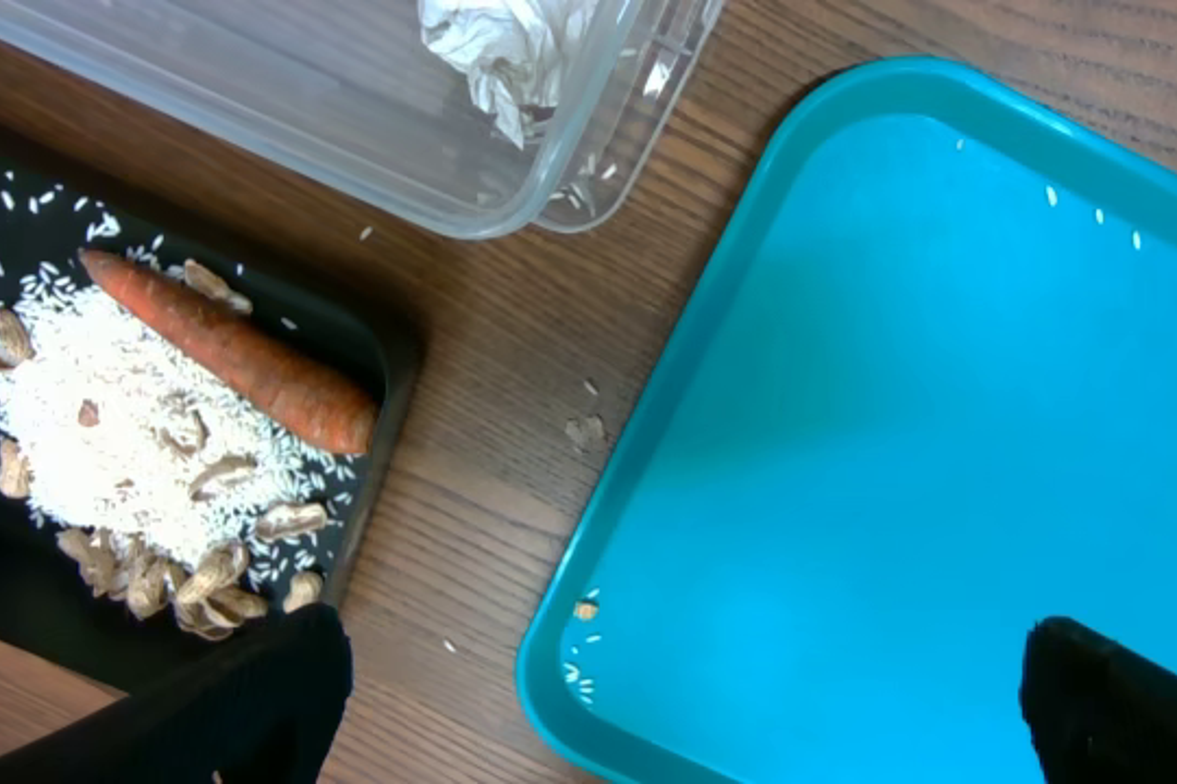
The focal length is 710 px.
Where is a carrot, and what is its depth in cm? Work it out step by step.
Location: (297, 390)
Edges: (209, 371), (245, 321)
Span in the image = √((245 − 209)² + (371 − 321)²) = 62 px
Physical span ≈ 2.2 cm
Depth = focal length × physical span ÷ span in the image = 710 × 2.2 ÷ 62 = 25.2 cm
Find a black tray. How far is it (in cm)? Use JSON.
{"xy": [79, 630], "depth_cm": 30.6}
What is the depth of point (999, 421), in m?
0.260
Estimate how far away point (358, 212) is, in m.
0.261
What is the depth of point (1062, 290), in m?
0.245
